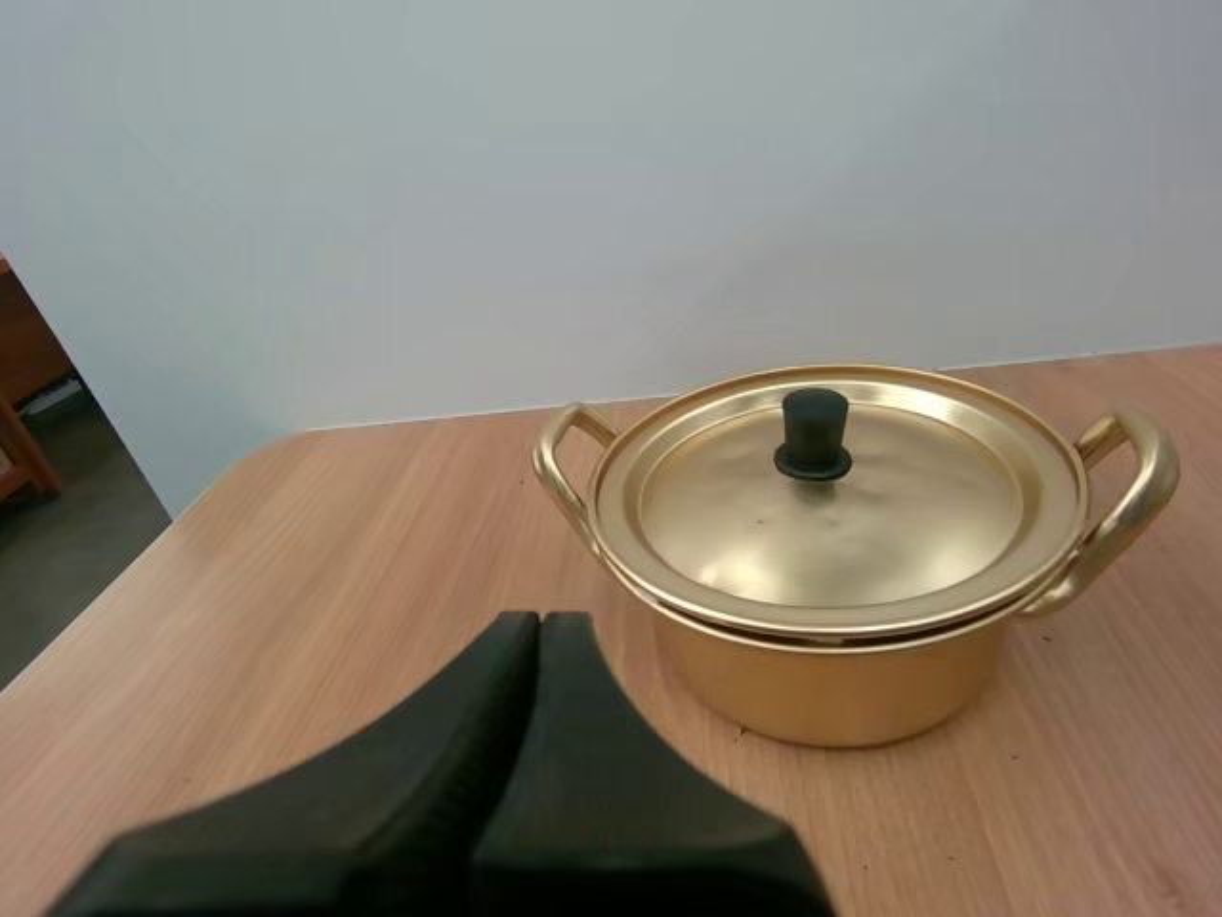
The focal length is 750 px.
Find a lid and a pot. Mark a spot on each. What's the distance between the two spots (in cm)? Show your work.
Lid: at (760, 524), depth ≈ 24.5 cm
Pot: at (833, 533), depth ≈ 23.3 cm
Difference in the image plane ≈ 2.1 cm
Depth difference = 24.5 - 23.3 = 1.2 cm
Straight-line distance = √(difference in the image plane² + depth difference²) = √(2.1² + 1.2²) = 2.4 cm
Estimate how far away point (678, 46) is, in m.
0.387
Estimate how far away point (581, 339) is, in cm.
48.2
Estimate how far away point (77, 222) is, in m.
0.466
